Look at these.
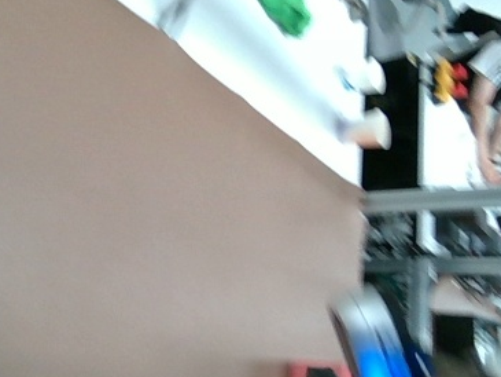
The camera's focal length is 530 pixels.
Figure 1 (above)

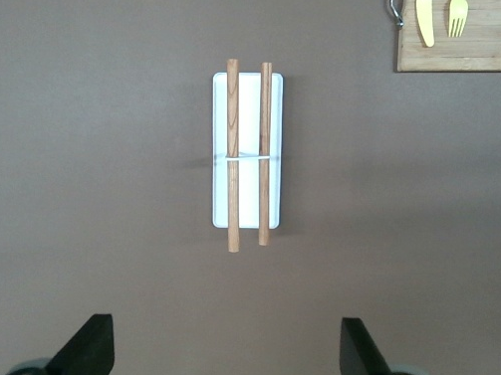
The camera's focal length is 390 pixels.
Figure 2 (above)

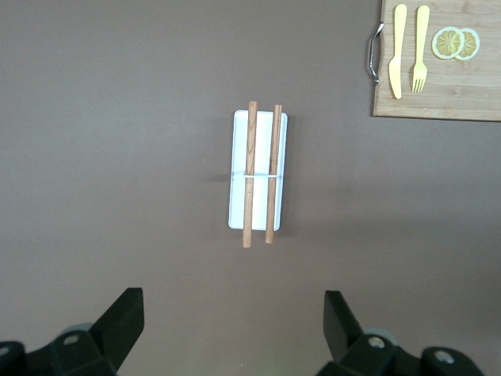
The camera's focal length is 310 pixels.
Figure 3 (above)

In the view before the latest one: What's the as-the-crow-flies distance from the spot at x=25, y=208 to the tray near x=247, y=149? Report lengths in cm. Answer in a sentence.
From the spot at x=25, y=208 to the tray near x=247, y=149 it is 37.4 centimetres.

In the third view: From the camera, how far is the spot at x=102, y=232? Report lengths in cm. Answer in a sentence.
The distance from the camera to the spot at x=102, y=232 comes out to 64.3 centimetres.

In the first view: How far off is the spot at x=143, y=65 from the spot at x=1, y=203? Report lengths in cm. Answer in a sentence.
distance from the spot at x=1, y=203 to the spot at x=143, y=65 is roughly 27.5 centimetres

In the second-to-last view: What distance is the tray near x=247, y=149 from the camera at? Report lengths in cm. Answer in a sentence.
The camera is separated from the tray near x=247, y=149 by 55.8 centimetres.

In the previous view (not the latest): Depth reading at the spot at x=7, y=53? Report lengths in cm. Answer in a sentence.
The distance between the lens and the spot at x=7, y=53 is 58.4 centimetres.

